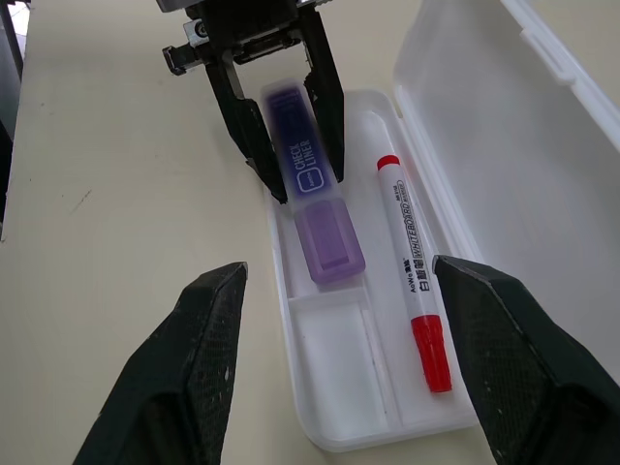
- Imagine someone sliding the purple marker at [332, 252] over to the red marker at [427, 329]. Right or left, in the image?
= right
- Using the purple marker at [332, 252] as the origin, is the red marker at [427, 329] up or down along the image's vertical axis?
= down
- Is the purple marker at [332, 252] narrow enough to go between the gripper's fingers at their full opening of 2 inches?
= Yes.
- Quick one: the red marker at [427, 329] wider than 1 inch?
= No.
